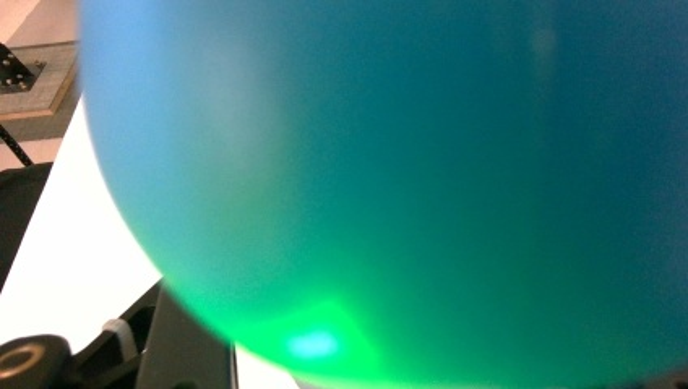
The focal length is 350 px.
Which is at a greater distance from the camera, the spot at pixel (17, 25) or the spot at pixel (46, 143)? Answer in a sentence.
The spot at pixel (17, 25) is farther.
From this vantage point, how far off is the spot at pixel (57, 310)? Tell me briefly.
Close to 0.18 meters.
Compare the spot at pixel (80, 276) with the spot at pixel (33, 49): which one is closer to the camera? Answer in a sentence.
The closer one is the spot at pixel (80, 276).
